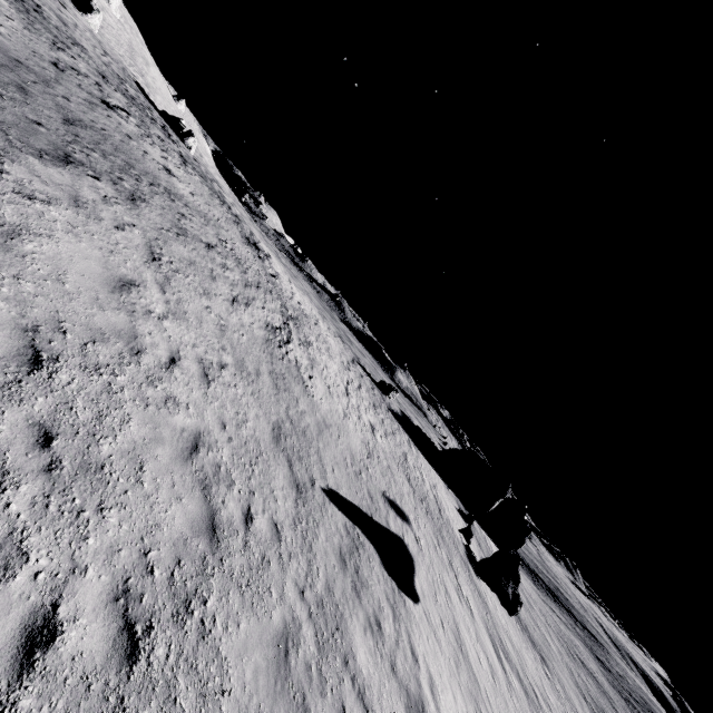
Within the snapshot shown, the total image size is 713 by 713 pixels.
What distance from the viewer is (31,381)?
511 cm

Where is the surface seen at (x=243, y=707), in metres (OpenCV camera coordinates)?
(-1.62, 5.03, 5.10)

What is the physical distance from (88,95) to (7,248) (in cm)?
1186

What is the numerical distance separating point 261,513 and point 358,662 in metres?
4.03

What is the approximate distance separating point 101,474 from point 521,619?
4543 cm

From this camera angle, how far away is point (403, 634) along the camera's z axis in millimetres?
10953

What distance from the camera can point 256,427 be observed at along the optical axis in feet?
33.9

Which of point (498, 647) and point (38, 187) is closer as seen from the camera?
point (38, 187)

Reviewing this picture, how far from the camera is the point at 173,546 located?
18.4 ft

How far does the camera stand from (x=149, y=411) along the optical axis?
6.82m

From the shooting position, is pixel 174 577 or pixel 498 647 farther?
pixel 498 647

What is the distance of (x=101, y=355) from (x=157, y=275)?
13.8ft

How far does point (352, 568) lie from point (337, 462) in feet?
14.8

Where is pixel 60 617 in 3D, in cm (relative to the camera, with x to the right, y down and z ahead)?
(-323, 285, 389)

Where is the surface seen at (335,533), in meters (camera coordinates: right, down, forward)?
(-0.63, 5.42, 10.94)

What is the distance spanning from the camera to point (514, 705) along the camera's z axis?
1753cm

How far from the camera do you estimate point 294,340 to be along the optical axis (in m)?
19.0

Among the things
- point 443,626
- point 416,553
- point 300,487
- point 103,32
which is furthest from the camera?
point 103,32

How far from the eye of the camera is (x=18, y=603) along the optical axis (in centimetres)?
366

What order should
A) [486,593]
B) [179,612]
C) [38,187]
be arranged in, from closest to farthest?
[179,612] → [38,187] → [486,593]

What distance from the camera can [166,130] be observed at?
2550cm

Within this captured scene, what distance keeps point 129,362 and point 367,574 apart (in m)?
9.15
